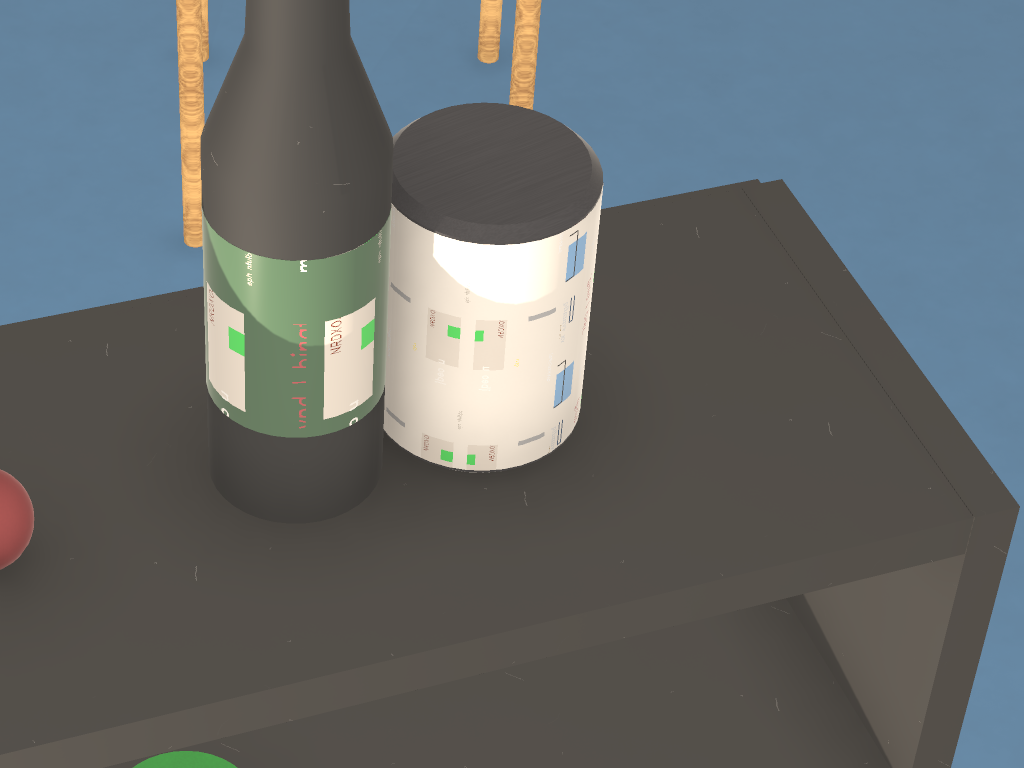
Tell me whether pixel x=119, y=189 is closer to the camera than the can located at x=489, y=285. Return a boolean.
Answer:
False
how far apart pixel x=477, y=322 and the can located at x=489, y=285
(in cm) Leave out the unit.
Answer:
1.6
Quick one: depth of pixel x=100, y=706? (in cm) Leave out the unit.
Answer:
82.0
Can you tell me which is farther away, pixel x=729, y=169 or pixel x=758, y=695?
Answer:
pixel x=729, y=169
